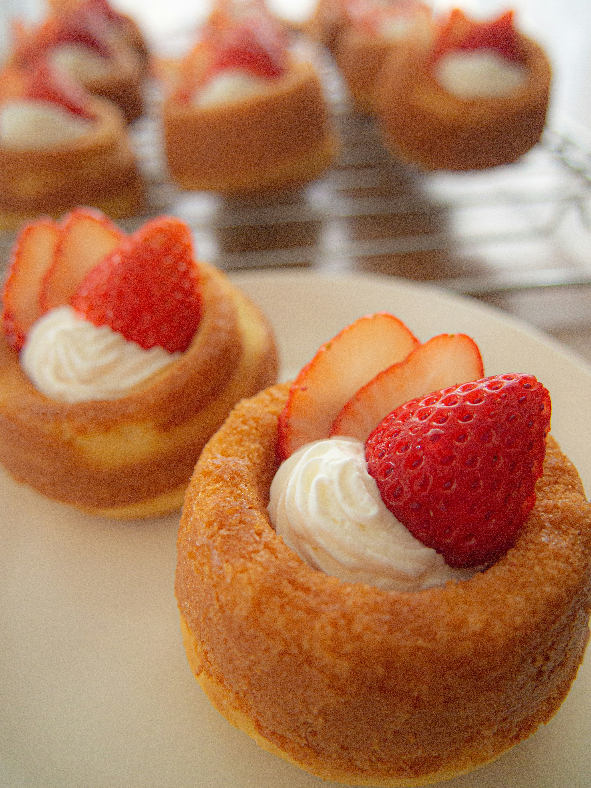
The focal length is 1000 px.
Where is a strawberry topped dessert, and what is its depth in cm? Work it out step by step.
Location: (464, 94)
Opposite edges: (379, 119), (549, 69)
Size in the image = sqrt((549 - 379)^2 + (119 - 69)^2) = 177 px
True size: about 6.0 cm
Distance from the camera = focal length * true size / size in the image = 1000 * 6.0 / 177 = 33.9 cm
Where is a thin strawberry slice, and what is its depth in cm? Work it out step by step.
Location: (411, 381)
Opposite edges: (330, 430), (475, 343)
Size in the image = sqrt((475 - 330)^2 + (430 - 343)^2) = 169 px
True size: about 3.2 cm
Distance from the camera = focal length * true size / size in the image = 1000 * 3.2 / 169 = 18.9 cm
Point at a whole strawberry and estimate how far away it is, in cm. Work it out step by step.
Location: (463, 465)
Opposite edges: (414, 534), (526, 375)
Size in the image = sqrt((526 - 414)^2 + (534 - 375)^2) = 194 px
True size: about 3.3 cm
Distance from the camera = focal length * true size / size in the image = 1000 * 3.3 / 194 = 17.0 cm
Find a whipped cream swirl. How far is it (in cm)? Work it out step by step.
Location: (349, 521)
Opposite edges: (281, 464), (429, 587)
Size in the image = sqrt((429 - 281)^2 + (587 - 464)^2) = 192 px
True size: about 3.3 cm
Distance from the camera = focal length * true size / size in the image = 1000 * 3.3 / 192 = 17.2 cm
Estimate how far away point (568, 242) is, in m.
0.344
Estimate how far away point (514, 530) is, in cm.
17.5
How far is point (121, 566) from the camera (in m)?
0.220
